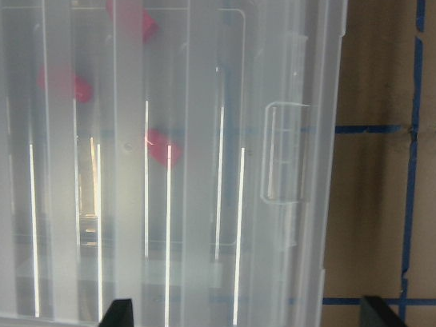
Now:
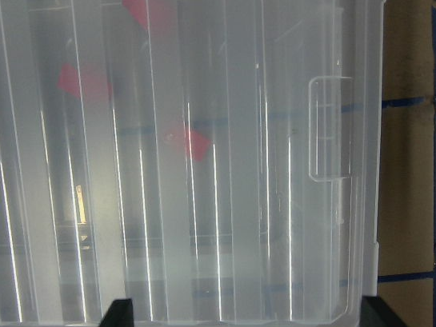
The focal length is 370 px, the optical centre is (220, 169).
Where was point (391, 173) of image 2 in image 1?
[362, 198]
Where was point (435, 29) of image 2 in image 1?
[418, 60]
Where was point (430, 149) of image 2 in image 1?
[403, 178]
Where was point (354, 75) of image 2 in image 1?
[311, 104]
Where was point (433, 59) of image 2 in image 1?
[413, 89]
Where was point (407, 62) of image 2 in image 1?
[387, 90]
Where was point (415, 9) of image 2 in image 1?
[400, 37]
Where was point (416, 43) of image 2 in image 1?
[398, 71]
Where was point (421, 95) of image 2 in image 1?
[398, 123]
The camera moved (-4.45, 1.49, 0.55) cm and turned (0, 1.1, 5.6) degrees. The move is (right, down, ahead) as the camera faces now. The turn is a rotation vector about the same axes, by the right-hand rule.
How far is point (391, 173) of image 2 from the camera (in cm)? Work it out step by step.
Match in image 1: (362, 198)
Lens distortion: small
With the camera's turn undone = (362, 198) rotated by (0, -1.1, -5.6) degrees = (356, 184)
Shift in x = 356 − 391 = -35 px
Pixels from centre = 356 − 220 = 136 px
Depth = (focal length × move right − pixels from centre × move ahead) / shift = (370 × (-4.45) − 136 × 0.55) / (-35) = (-1646.5 − 74.8) / (-35) = -1721.3 / (-35) = 49.2 cm
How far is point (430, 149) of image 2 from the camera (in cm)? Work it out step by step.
Match in image 1: (403, 178)
Lens distortion: small
With the camera's turn undone = (403, 178) rotated by (0, -1.1, -5.6) degrees = (394, 161)
Shift in x = 394 − 430 = -36 px
Pixels from centre = 394 − 220 = 174 px
Depth = (focal length × move right − pixels from centre × move ahead) / shift = (370 × (-4.45) − 174 × 0.55) / (-36) = (-1646.5 − 95.7) / (-36) = -1742.2 / (-36) = 48.4 cm
